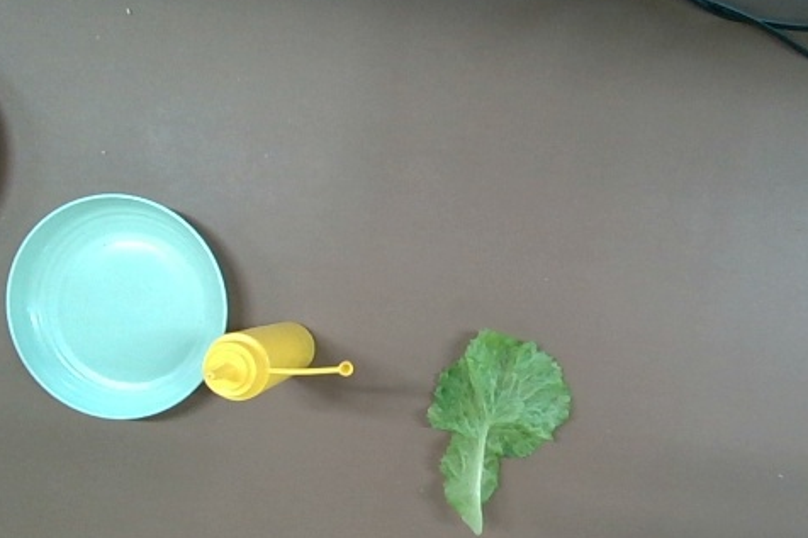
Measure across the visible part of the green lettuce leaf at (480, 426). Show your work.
Actual span ≈ 14.1 cm
Edge pixels: (443, 476), (540, 349)
Span in pixels = √((540 - 443)² + (476 - 349)²) = 160 px
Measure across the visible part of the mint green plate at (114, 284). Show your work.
Actual span ≈ 20.0 cm
Edge pixels: (66, 404), (162, 205)
Span in pixels = √((162 - 66)² + (404 - 205)²) = 221 px
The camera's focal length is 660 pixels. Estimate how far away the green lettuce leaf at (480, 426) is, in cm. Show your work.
Distance = focal length × actual span / span in pixels = 660 × 14.1 / 160 = 58.2 cm
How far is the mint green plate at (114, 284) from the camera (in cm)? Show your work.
Distance = focal length × actual span / span in pixels = 660 × 20.0 / 221 = 59.7 cm
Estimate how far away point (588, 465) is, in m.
0.60
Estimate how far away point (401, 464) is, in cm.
60.4
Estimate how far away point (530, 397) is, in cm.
58.3
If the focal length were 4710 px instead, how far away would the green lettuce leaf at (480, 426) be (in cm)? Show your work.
Distance = focal length × actual span / span in pixels = 4710 × 14.1 / 160 = 415.1 cm
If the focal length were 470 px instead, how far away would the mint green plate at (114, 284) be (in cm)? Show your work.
Distance = focal length × actual span / span in pixels = 470 × 20.0 / 221 = 42.5 cm
